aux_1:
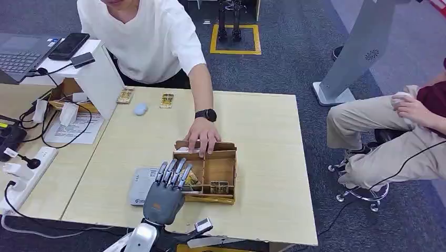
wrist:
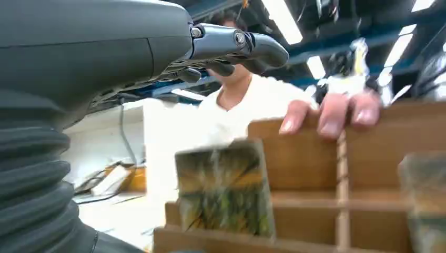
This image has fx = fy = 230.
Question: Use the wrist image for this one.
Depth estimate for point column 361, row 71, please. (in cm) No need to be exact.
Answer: 180 centimetres

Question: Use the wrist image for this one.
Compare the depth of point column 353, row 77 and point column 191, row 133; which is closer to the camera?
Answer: Point column 191, row 133

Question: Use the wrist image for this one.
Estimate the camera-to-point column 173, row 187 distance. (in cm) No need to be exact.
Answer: 63 centimetres

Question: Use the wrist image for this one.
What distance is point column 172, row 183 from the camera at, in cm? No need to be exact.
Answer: 63 centimetres

